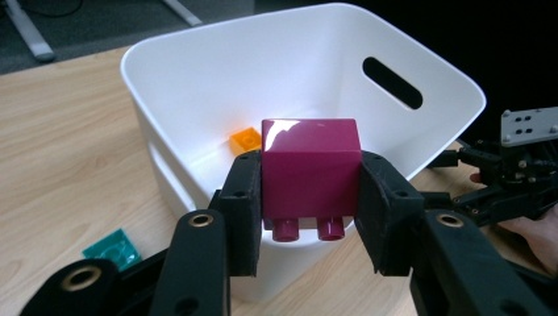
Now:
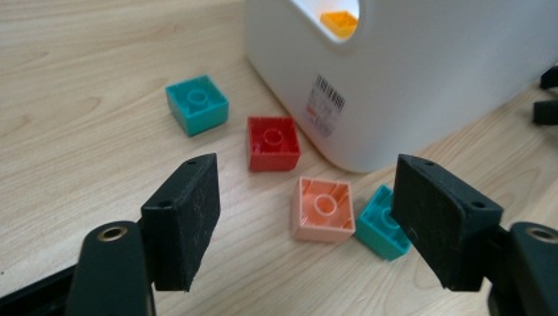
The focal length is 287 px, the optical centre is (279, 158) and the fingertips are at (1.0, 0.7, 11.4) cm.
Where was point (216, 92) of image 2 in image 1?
[130, 244]
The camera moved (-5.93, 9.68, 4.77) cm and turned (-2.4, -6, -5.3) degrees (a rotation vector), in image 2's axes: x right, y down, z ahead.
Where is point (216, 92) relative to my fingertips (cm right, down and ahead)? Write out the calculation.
Match in image 1: (130, 244)
Lens distortion: small
Without the rotation = (130, 244) rotated by (2.4, 6, 5.3) degrees = (161, 215)
Shift in y = 215 - 92 = 123 px
Pixels from centre = 215 - 158 = 57 px
Depth = (focal length * move down - pixels from centre * move ahead) / shift = (287 * 9.68 - 57 * 4.77) / 123 = (2778.16 - 271.89) / 123 = 2506.27 / 123 = 20.4 cm
Right of the camera = (x - centre x) * depth / focal length = (216 - 279) * 20.4 / 287 = -4.5 cm
Down from the camera = (y - centre y) * depth / focal length = (92 - 158) * 20.4 / 287 = -4.7 cm
Offset = (right, down, depth) - fingertips = (-4.5, -4.7, 20.4) - (1.0, 0.7, 11.4) = (-5.5, -5.4, 9.0) cm
Would closing now pinch that exact spot? no
